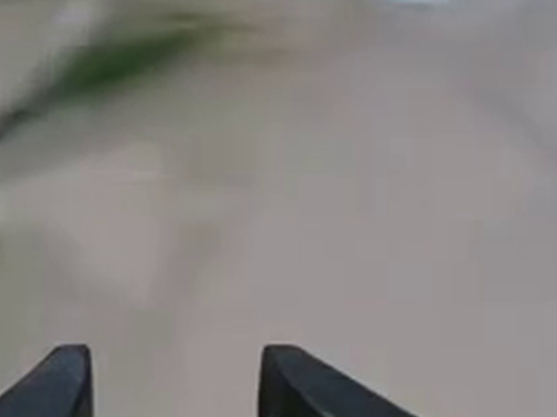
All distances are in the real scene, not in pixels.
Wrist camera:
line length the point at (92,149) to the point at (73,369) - 298 mm
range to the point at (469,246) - 327 mm
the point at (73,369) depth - 94 mm
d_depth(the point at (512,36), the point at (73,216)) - 121 mm
